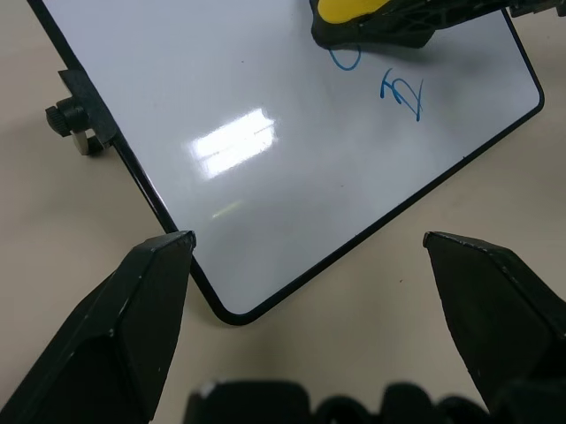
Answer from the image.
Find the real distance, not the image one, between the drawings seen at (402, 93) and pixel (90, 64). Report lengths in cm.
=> 16.6 cm.
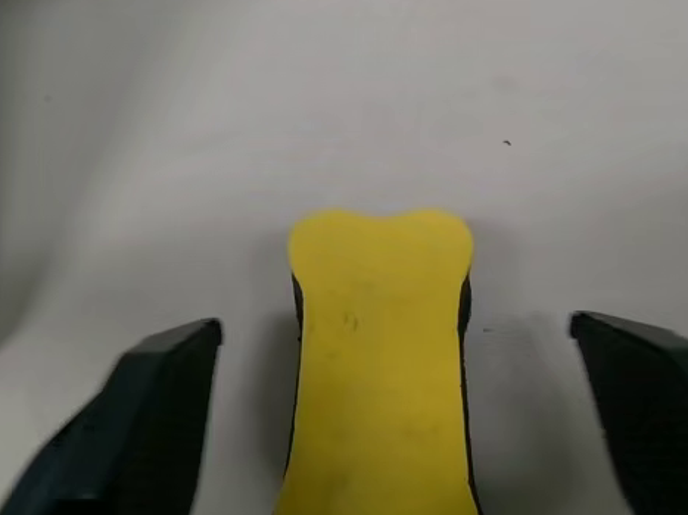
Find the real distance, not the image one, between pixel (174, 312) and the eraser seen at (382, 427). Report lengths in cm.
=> 5.6 cm.
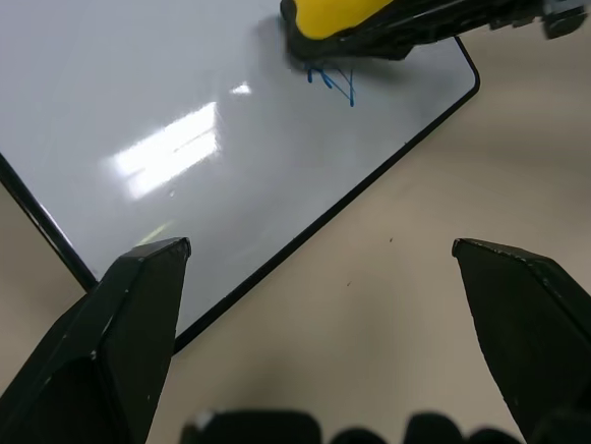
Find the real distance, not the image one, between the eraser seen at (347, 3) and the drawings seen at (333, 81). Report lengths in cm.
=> 4.1 cm.
